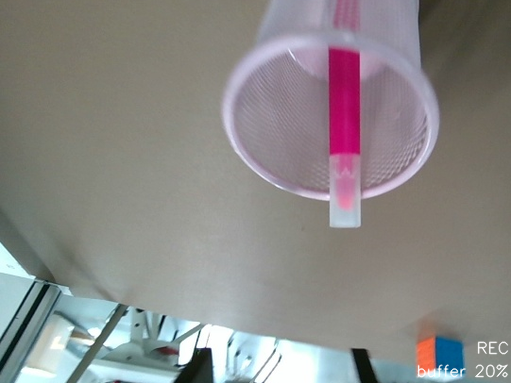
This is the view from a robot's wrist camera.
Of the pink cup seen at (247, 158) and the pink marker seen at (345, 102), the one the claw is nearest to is the pink cup.
